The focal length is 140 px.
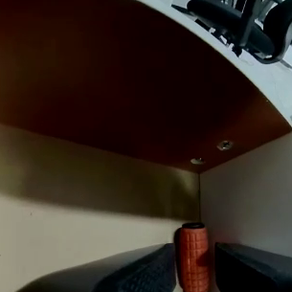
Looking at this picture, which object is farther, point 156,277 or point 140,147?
point 140,147

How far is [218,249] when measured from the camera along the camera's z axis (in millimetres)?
73

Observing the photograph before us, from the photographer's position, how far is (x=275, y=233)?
5.1cm

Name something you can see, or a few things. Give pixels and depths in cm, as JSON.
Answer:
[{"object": "screwdriver", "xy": [193, 259], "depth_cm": 8.3}]

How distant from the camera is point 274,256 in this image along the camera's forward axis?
0.039 metres

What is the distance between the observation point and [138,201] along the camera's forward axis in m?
0.105

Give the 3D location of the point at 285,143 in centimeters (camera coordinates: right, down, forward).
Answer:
(8.4, -0.5, 6.3)

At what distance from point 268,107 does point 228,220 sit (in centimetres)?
8.5

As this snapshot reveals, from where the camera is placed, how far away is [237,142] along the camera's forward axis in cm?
8.4

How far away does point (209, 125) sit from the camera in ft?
0.252

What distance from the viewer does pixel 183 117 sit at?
0.076 metres

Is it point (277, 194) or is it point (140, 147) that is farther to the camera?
point (140, 147)

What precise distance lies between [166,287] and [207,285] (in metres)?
0.041

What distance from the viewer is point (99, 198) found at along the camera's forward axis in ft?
0.319

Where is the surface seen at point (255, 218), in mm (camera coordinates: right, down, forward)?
(68, 46, 67)

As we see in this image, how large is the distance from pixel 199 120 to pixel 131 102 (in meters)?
0.036

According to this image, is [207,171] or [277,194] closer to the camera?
[277,194]

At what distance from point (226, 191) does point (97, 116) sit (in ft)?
0.339
